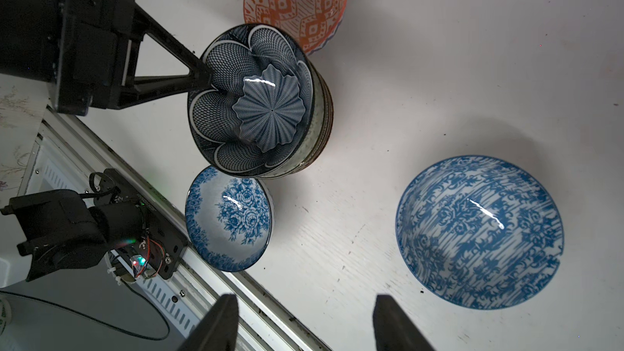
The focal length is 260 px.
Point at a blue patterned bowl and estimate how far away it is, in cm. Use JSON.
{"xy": [478, 221], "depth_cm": 24.7}
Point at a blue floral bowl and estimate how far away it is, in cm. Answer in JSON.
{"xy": [258, 120], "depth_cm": 24.6}
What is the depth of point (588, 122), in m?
0.23
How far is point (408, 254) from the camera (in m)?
0.23
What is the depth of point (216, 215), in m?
0.34
